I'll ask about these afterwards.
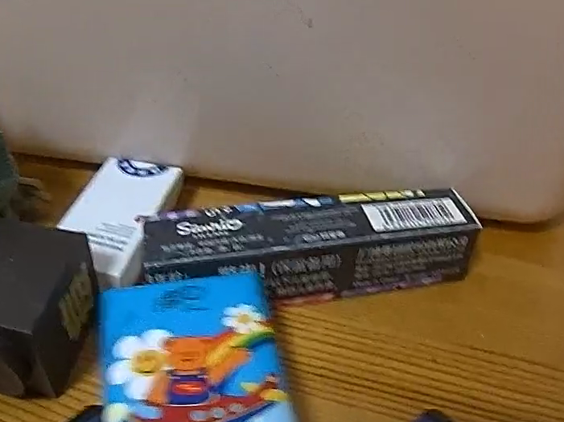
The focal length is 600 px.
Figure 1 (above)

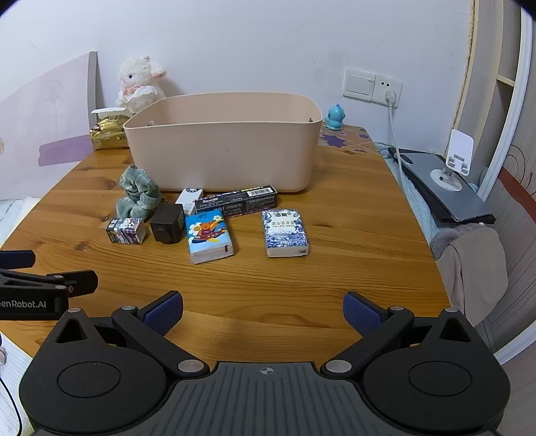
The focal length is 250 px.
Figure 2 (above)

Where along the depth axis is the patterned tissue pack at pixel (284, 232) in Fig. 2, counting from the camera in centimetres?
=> It's about 28.8 cm away.
